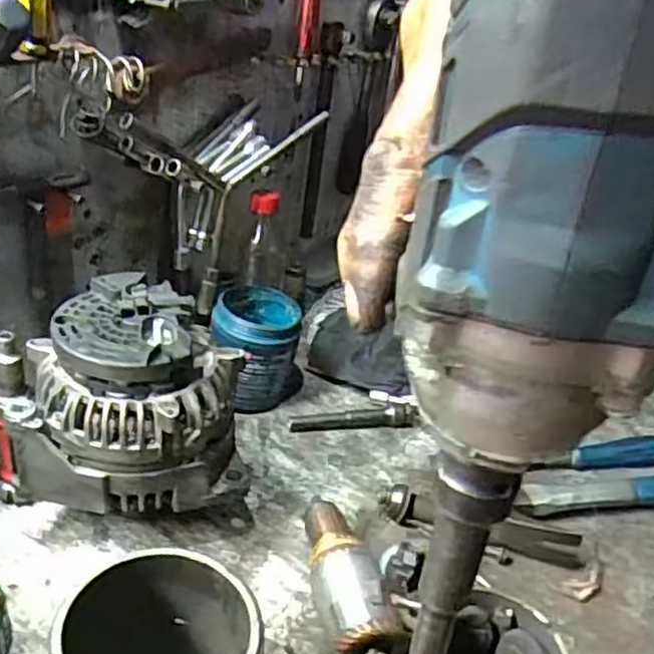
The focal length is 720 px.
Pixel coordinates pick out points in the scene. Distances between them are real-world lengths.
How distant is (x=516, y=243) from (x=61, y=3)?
0.553 meters

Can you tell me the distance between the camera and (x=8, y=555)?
0.555 meters

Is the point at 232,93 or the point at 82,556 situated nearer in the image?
the point at 82,556

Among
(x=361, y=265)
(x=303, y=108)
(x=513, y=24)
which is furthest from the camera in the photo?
(x=303, y=108)

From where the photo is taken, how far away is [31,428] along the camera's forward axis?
495mm

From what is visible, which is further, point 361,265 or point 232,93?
point 232,93

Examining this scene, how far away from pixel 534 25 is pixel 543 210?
34mm

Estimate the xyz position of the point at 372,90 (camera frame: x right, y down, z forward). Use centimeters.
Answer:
(5.5, -29.5, 92.2)

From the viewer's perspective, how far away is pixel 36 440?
49.9 cm

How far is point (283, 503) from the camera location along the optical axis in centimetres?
64.1

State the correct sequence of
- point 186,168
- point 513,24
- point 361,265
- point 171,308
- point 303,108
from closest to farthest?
point 513,24 < point 361,265 < point 171,308 < point 186,168 < point 303,108

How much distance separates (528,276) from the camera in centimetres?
15.0

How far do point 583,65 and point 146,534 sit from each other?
21.39 inches

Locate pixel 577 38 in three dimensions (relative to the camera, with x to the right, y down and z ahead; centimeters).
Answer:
(4.2, -4.9, 12.8)

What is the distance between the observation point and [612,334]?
0.507ft

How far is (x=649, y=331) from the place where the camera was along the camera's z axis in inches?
6.03

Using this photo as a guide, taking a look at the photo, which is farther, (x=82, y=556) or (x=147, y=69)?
(x=147, y=69)

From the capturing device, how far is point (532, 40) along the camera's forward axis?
0.130 metres

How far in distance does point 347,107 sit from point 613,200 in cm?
81.9

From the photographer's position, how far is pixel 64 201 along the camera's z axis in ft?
2.087

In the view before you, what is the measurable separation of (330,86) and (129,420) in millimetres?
535

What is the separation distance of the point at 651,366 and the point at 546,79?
0.213 ft

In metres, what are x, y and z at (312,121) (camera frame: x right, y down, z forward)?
(-0.015, -0.199, 0.712)
